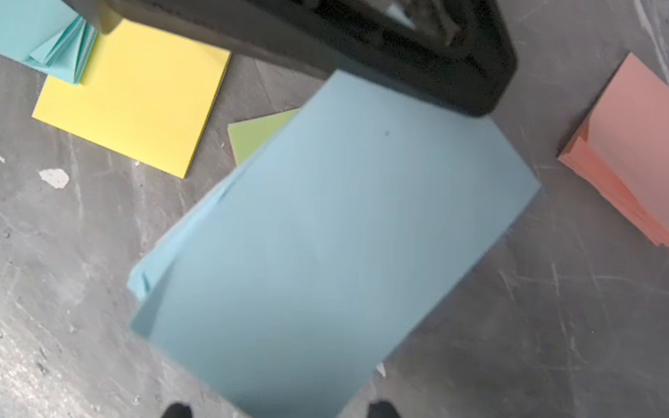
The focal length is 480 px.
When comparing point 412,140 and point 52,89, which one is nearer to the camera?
point 412,140

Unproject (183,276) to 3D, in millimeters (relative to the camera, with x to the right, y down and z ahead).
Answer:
(-27, 11, 85)

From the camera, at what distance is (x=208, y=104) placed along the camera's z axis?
221 millimetres

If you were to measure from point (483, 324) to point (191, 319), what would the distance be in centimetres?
19.8

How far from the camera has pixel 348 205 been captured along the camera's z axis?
0.313ft

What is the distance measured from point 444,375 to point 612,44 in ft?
0.632

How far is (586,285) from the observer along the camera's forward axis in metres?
0.272

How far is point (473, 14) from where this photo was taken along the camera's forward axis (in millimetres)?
96

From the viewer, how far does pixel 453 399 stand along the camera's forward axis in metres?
0.250

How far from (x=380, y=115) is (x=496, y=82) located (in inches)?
1.02

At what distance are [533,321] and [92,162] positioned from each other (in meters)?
0.228

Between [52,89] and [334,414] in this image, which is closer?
[334,414]

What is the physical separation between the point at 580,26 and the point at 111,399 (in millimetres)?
300

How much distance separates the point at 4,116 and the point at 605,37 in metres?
0.319

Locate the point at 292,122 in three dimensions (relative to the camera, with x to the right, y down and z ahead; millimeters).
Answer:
(-8, -15, 89)

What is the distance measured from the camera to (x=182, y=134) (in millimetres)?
219

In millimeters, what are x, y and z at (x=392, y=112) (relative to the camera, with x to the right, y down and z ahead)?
(11, -18, 97)

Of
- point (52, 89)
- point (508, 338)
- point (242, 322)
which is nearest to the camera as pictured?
point (242, 322)

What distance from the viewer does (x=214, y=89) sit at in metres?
0.222

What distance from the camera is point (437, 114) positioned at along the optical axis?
100 millimetres

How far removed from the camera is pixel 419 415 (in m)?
0.246

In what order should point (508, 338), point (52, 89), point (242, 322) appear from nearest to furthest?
point (242, 322) < point (52, 89) < point (508, 338)

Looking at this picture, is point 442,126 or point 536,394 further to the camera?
point 536,394
